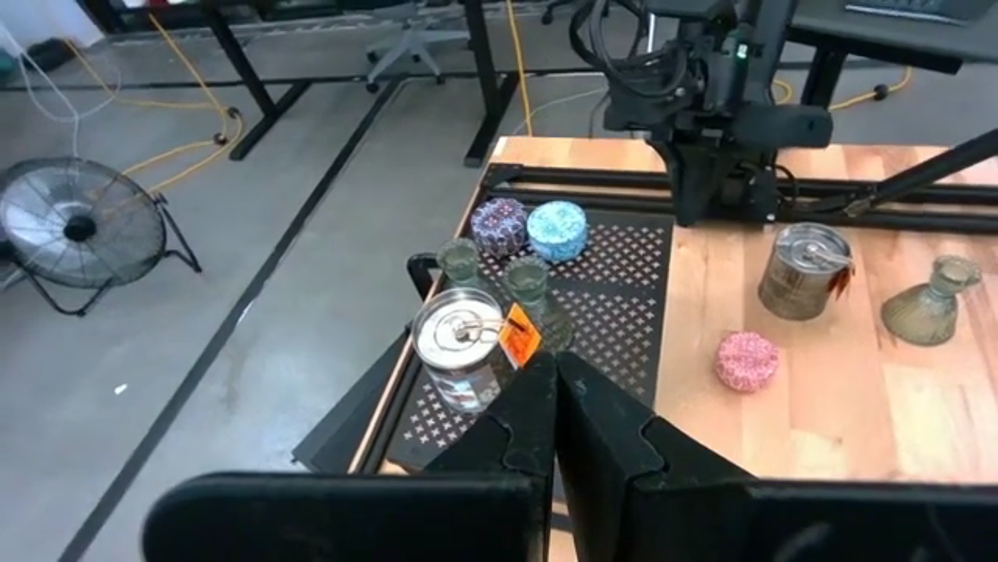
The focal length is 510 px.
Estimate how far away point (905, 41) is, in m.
0.812
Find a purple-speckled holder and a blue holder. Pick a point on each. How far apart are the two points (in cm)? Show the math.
Purple-speckled holder: pixel (499, 224), depth ~ 54.2 cm
Blue holder: pixel (557, 230), depth ~ 52.2 cm
Gap across the image ~ 6.0 cm
Depth gap = 54.2 - 52.2 = 2.0 cm
Distance = sqrt(gap across the image**2 + depth gap**2) = sqrt(6.0**2 + 2.0**2) = 6.3 cm
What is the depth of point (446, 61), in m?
2.967
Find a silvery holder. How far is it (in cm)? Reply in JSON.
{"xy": [462, 339], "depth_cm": 39.5}
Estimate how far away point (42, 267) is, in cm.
184.4
